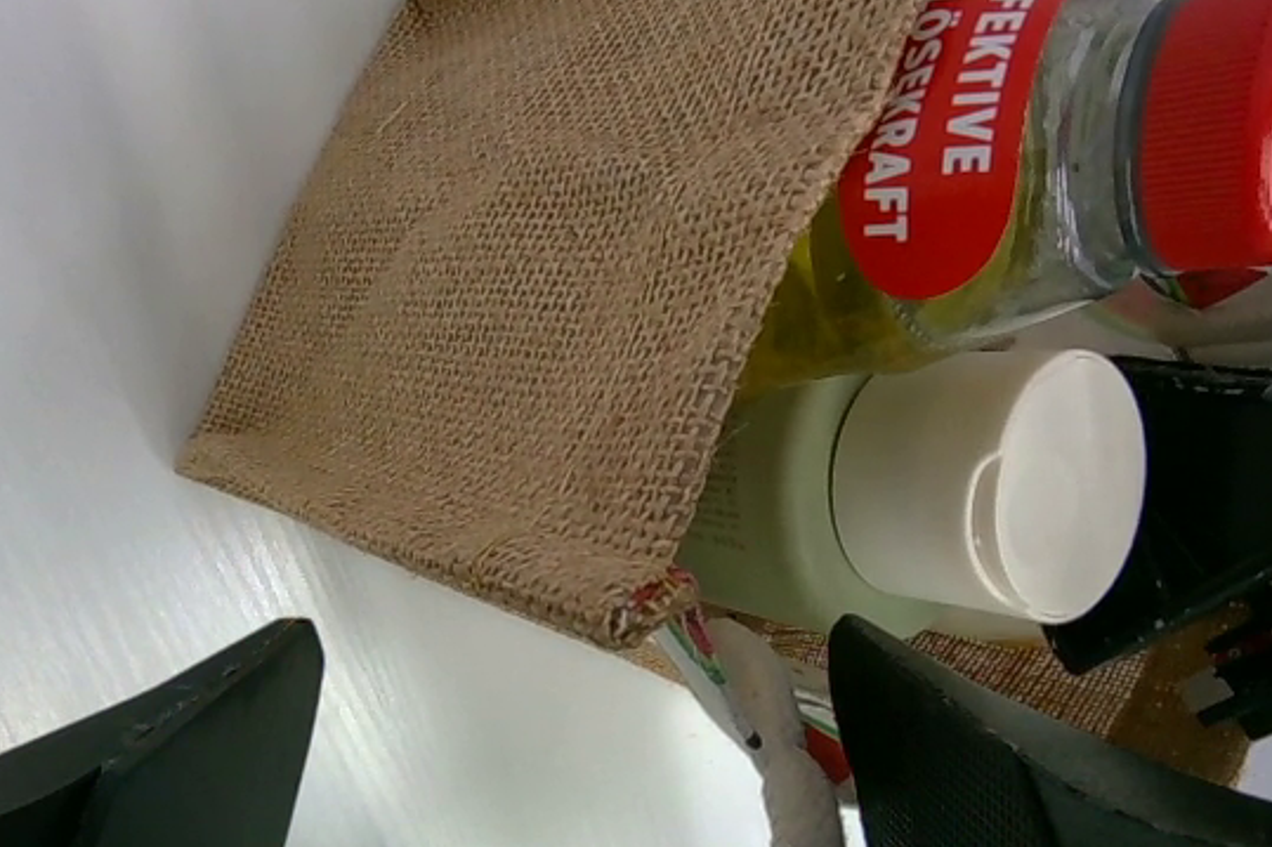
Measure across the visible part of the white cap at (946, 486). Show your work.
Actual size ≈ 5.6 cm
Endpoints: (834, 486), (1143, 486)
Size in pixels = 1143 - 834 = 309 px
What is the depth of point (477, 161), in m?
0.166
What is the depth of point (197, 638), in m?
0.218
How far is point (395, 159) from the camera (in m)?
0.190
